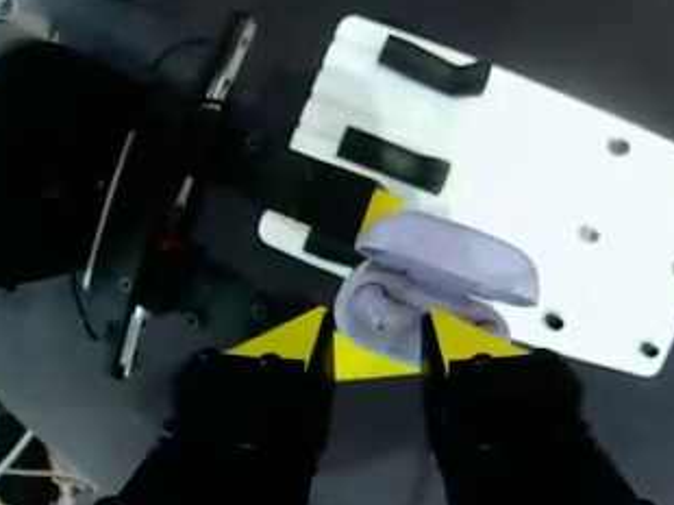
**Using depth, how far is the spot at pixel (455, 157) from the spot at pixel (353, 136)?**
2.5 inches.

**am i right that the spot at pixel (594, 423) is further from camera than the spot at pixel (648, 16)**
Yep.

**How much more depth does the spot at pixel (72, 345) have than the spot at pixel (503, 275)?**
9.5 inches.

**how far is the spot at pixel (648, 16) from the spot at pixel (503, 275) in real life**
10.5 inches.

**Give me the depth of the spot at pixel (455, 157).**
10.5 inches.

